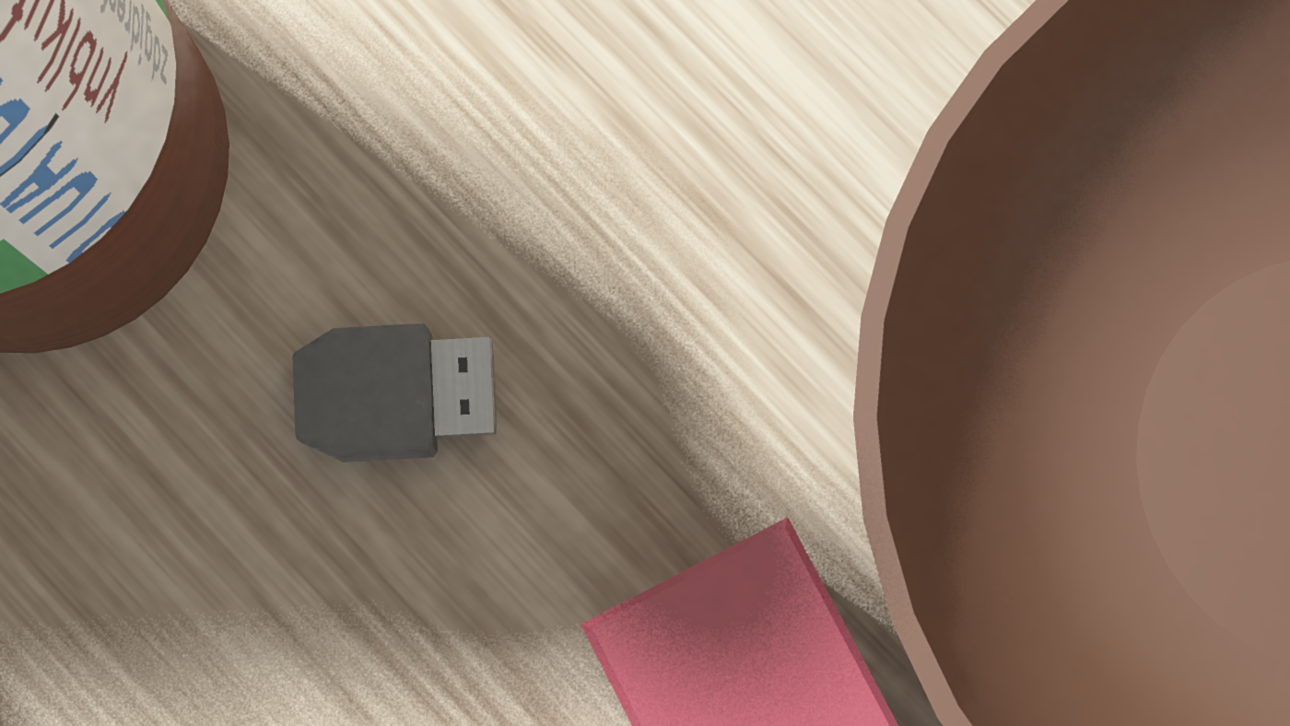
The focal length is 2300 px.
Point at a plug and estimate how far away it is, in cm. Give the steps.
Location: (392, 392)
Edge pixels: (294, 397), (494, 386)
Span in pixels = sqrt((494 - 294)**2 + (397 - 386)**2) = 200 px
Real span ~ 2.9 cm
Distance from the camera = focal length * real span / span in pixels = 2300 * 2.9 / 200 = 33.4 cm
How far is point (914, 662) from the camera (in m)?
0.29
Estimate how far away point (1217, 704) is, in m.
0.33
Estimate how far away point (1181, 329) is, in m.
0.34
